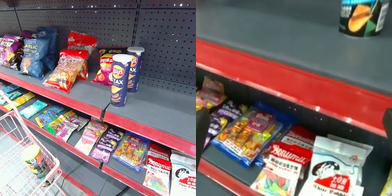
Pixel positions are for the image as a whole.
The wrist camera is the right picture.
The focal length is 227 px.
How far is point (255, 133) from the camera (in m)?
0.729
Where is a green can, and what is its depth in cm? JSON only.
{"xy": [363, 16], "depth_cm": 31.0}
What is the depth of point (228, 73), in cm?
34.2
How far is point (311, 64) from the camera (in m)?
0.278
